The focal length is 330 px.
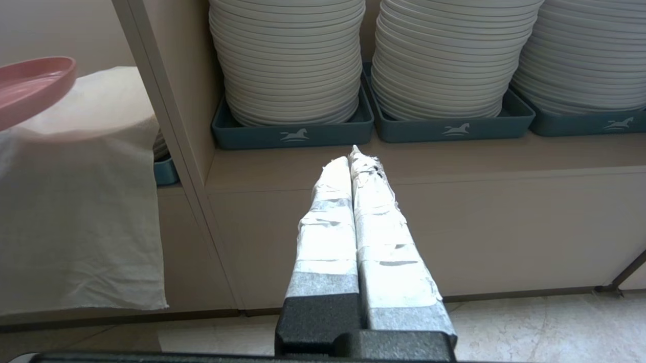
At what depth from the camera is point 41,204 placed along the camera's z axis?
0.460m

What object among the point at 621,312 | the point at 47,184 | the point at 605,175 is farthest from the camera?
the point at 621,312

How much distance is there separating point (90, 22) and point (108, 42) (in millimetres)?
43

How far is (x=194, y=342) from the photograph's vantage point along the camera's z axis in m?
0.702

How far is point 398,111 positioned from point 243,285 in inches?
17.33

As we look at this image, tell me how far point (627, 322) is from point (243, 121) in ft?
2.977

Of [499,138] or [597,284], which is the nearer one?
[499,138]

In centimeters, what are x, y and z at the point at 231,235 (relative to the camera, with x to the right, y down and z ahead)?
(-15.4, 9.0, 54.5)

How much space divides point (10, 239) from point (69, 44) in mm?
418

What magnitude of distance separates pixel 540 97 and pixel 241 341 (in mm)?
753

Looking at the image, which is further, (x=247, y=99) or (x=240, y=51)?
(x=247, y=99)

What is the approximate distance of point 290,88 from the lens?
1.592 feet

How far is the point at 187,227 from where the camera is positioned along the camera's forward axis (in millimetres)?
527

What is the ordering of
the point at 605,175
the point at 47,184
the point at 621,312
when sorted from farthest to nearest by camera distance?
1. the point at 621,312
2. the point at 605,175
3. the point at 47,184

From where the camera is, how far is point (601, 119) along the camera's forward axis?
539mm

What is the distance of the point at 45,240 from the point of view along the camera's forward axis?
48.8 centimetres

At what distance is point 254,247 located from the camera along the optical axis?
569 mm

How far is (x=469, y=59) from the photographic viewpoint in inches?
18.49

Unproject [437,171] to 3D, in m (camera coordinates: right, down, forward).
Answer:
(0.171, -0.015, 0.493)

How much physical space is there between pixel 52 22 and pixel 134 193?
1.510ft

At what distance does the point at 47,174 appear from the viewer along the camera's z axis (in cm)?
44.3

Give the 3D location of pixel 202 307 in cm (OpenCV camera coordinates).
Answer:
(-25.9, 27.0, 69.5)

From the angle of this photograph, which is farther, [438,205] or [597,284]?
[597,284]
